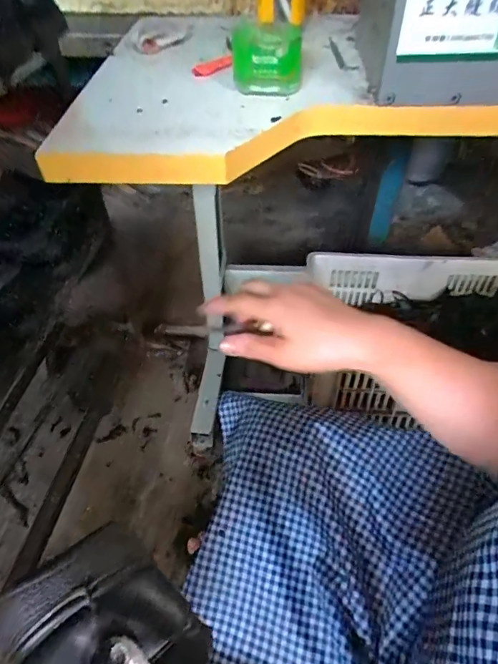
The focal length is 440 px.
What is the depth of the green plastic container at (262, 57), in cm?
57.7
